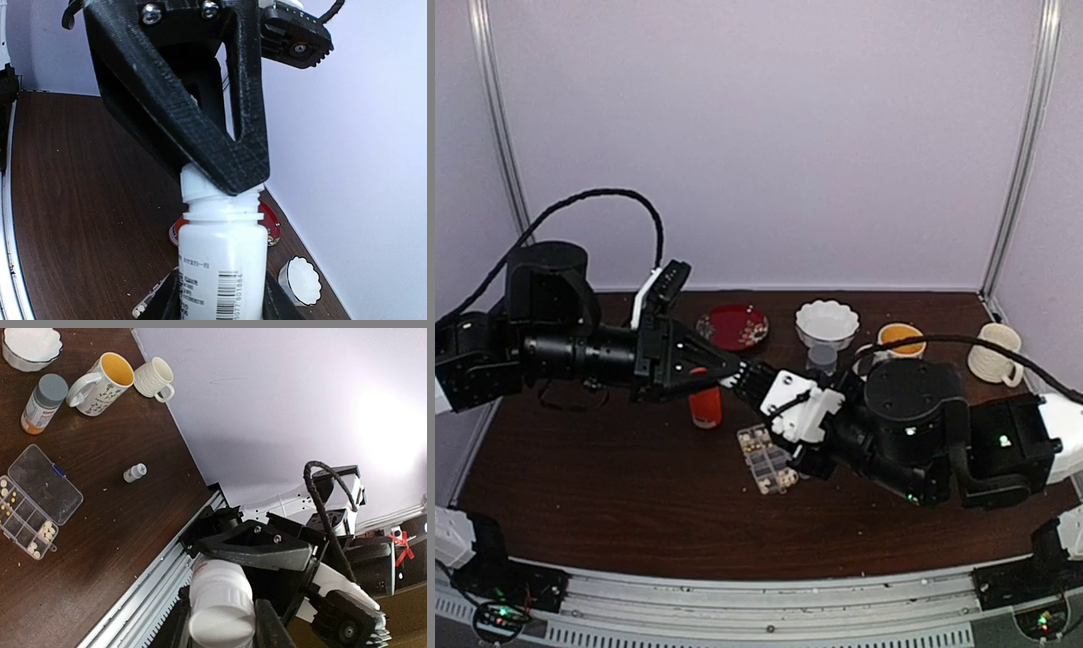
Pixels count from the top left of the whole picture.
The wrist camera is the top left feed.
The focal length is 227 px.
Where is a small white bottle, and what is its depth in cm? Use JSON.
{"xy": [221, 267], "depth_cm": 6.2}
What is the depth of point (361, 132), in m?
0.569
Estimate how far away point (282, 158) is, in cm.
74.3
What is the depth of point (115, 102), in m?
0.097
